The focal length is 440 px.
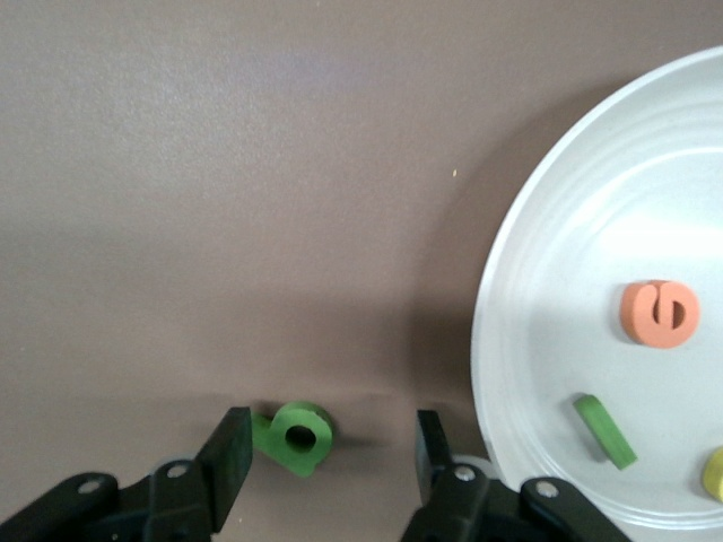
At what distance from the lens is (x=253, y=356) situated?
0.547ft

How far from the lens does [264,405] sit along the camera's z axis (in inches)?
6.65

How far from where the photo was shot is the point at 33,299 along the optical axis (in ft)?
0.530

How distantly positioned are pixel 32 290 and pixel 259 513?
122mm

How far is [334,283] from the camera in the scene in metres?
0.165

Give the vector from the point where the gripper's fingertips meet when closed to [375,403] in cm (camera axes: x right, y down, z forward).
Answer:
(1.5, -0.9, 0.6)

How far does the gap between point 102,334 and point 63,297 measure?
2.0 cm

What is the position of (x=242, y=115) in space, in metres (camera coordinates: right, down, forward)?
(-0.045, -0.057, 0.159)

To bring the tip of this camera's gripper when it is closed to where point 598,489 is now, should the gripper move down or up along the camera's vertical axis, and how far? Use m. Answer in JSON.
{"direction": "down", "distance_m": 0.026}

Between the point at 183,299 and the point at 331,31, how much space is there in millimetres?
113

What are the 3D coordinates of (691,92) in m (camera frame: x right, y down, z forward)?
(0.112, -0.062, 0.148)

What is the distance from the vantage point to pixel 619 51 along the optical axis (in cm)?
16.2

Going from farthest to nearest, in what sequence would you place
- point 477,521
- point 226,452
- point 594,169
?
point 594,169 → point 226,452 → point 477,521

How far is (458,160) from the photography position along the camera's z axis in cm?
16.3

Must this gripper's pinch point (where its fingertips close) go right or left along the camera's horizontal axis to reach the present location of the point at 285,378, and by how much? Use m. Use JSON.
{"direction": "left", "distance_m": 0.020}

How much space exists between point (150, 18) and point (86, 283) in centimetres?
9.9

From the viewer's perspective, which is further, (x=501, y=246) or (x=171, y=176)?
(x=171, y=176)

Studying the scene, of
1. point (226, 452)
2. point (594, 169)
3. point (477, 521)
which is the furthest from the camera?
point (594, 169)

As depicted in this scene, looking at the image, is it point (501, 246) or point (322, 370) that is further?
point (322, 370)

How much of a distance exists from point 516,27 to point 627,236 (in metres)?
0.088

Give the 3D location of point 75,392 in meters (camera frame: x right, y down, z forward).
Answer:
(-0.111, 0.046, 0.165)

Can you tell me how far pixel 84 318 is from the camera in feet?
0.534

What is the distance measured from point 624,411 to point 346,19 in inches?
7.17

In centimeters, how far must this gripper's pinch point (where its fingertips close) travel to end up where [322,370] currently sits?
2.3

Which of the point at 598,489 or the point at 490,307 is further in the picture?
the point at 598,489

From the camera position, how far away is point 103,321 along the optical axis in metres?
0.163

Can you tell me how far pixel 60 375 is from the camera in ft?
0.540
